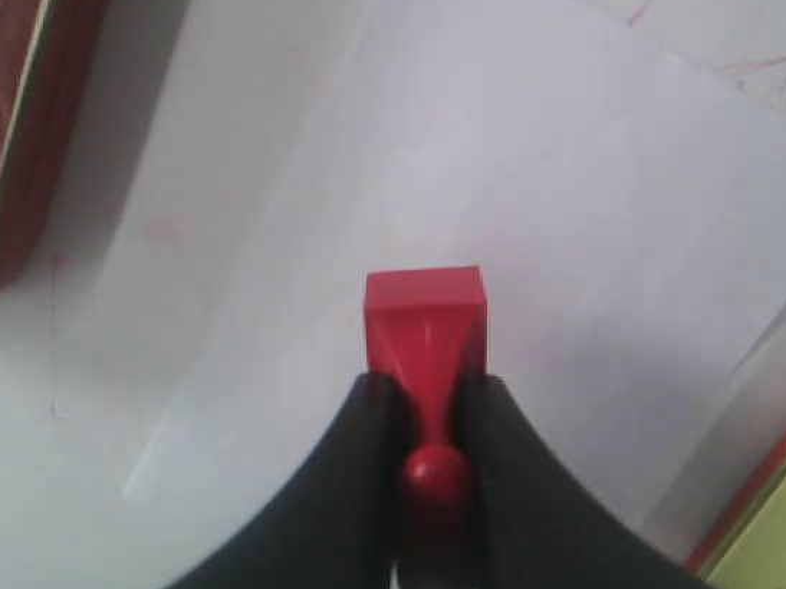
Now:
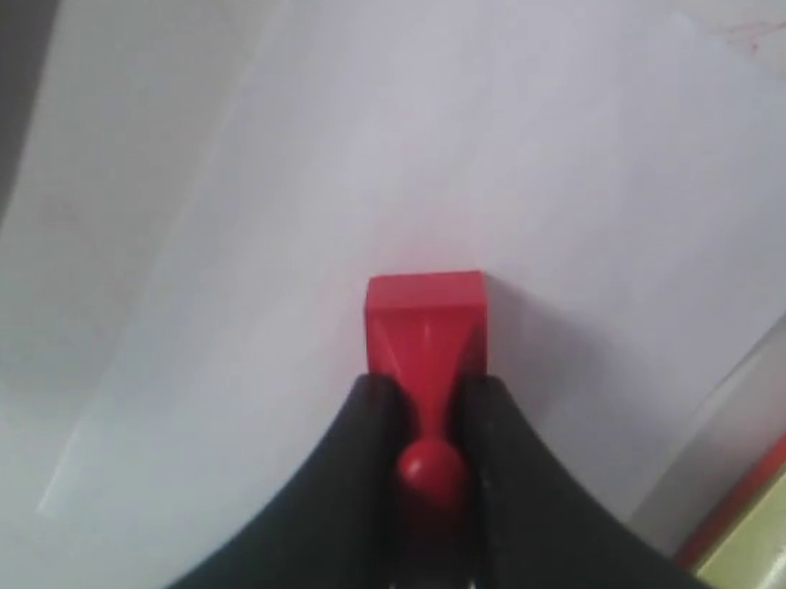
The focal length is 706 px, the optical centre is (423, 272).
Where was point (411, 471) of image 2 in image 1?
moved
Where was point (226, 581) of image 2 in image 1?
on the gripper
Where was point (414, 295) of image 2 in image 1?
moved
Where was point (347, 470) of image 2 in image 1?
on the gripper
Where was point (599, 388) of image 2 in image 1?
[624, 382]
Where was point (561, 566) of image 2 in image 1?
on the gripper
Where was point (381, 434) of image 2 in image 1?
on the gripper
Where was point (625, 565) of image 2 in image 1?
on the gripper
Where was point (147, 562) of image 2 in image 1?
hidden
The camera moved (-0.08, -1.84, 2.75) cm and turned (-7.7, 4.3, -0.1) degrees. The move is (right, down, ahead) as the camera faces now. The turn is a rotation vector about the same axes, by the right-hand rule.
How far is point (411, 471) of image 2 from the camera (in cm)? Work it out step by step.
In image 1: it moved, so can't triangulate
Depth: about 9.5 cm
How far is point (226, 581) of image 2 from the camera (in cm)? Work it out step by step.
In image 1: it moves with the camera, so can't triangulate
Depth: about 6.6 cm
